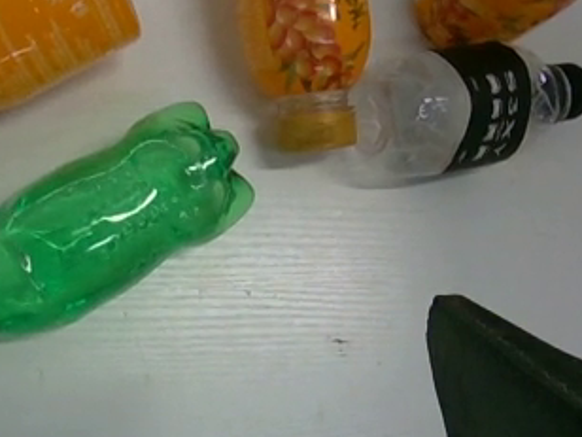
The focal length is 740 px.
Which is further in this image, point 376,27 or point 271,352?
point 376,27

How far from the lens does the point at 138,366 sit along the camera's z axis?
1.098 feet

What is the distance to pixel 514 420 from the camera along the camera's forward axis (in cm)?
10.6

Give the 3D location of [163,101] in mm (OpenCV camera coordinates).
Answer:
(-63, -58, 362)

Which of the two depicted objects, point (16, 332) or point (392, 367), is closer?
point (16, 332)

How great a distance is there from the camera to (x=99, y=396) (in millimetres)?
326

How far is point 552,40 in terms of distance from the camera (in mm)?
453

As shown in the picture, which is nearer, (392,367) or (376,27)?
(392,367)

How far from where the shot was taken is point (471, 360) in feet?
0.41

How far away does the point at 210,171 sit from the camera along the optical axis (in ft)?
1.03

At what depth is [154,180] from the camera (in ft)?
1.00

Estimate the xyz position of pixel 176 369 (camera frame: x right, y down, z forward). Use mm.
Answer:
(-54, 71, 341)

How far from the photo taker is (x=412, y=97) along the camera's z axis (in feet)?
1.15

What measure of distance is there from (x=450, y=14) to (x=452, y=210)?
0.10m

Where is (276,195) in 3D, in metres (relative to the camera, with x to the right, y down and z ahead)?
(-0.008, -0.011, 0.374)

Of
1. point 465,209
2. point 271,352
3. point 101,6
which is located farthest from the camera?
point 465,209

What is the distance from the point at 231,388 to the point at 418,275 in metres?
0.12

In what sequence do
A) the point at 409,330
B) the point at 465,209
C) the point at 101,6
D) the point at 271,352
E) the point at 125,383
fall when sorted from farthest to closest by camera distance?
the point at 465,209 → the point at 409,330 → the point at 271,352 → the point at 125,383 → the point at 101,6

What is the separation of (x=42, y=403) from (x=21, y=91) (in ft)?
0.45

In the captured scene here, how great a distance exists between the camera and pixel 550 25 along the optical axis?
17.89 inches

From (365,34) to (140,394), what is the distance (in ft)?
0.64

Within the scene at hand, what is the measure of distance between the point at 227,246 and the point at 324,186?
0.201ft

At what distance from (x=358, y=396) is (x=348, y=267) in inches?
2.53
